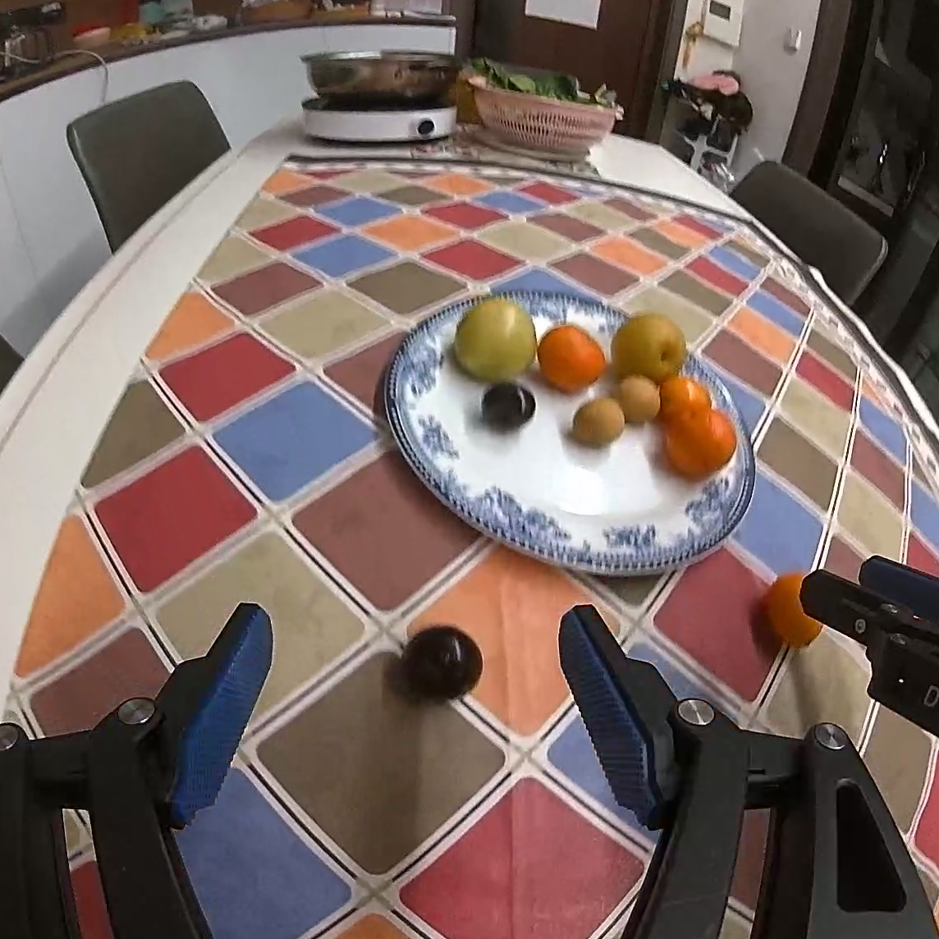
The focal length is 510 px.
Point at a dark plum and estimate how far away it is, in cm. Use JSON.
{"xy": [442, 661], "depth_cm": 16.8}
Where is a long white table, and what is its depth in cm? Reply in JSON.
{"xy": [36, 385], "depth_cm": 28.4}
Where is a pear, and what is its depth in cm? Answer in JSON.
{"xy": [648, 348], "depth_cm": 26.7}
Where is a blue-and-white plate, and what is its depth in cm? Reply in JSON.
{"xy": [553, 533], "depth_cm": 21.6}
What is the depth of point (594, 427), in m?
0.25
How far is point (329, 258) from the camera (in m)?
0.39
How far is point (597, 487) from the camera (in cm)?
24.3
